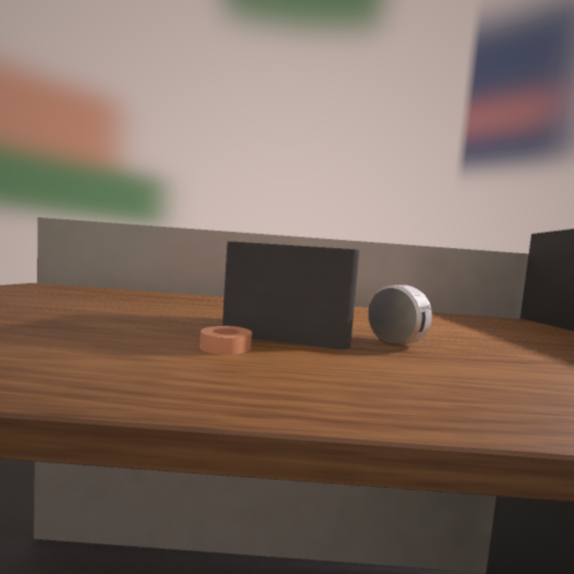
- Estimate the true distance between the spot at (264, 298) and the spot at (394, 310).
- about 7.0 in
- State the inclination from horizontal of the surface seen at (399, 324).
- about 90 degrees
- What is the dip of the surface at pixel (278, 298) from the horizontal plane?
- about 90 degrees
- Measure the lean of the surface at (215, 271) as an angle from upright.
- about 0 degrees
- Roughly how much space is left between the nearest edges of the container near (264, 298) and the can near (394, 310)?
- about 0.9 in
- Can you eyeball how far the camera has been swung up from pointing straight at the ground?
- about 86 degrees
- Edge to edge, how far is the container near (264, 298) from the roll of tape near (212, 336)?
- about 0.8 in
